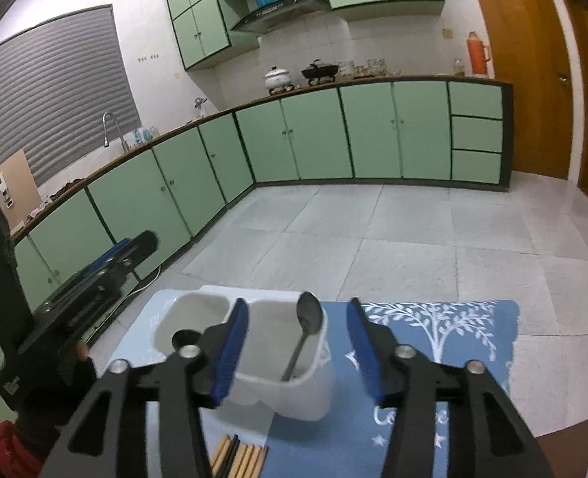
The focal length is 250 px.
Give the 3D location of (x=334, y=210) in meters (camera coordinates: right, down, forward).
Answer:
(0.260, -0.186, 1.594)

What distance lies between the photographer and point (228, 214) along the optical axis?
1.961 metres

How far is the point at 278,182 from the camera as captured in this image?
2.177m

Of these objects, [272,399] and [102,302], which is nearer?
[102,302]

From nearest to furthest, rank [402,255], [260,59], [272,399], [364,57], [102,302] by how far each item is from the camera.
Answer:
[102,302] < [272,399] < [402,255] < [364,57] < [260,59]

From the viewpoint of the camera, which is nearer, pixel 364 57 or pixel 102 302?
pixel 102 302

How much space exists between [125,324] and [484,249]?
1.966 meters

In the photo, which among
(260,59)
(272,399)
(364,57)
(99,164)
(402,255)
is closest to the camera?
(272,399)

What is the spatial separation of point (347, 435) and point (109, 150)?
2.149 m

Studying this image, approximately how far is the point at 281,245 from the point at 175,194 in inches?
31.13

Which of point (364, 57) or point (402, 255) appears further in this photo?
point (364, 57)

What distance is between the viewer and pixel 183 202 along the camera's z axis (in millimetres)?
1566

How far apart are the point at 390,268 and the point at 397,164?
898 millimetres

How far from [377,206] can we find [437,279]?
0.703m

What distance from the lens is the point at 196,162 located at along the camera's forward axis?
5.384 ft

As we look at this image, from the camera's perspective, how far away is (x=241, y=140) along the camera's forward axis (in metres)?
2.040

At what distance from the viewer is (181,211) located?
155.6 cm

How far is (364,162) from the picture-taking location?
1.710m

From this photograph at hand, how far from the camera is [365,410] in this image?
0.653 feet

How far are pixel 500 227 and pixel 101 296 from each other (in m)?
1.562

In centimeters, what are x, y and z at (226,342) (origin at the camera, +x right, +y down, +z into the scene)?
(-2.6, 3.9, 8.6)

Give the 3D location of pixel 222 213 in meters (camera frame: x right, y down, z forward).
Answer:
(-0.582, -0.206, 1.956)

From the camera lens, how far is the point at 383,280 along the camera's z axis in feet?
3.314
